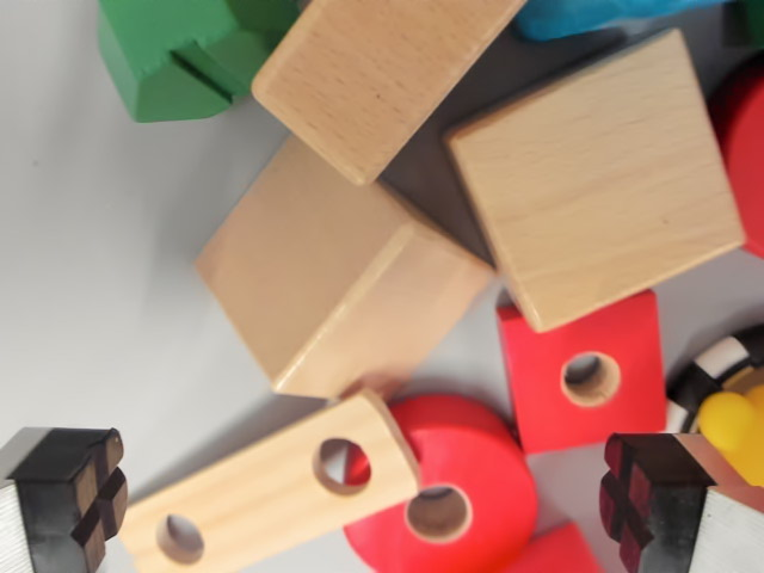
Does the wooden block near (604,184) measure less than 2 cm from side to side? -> no
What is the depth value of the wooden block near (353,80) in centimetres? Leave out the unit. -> 8.8
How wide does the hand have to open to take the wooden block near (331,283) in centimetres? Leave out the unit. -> 5.5
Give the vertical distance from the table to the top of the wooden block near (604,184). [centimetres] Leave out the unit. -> 2.2
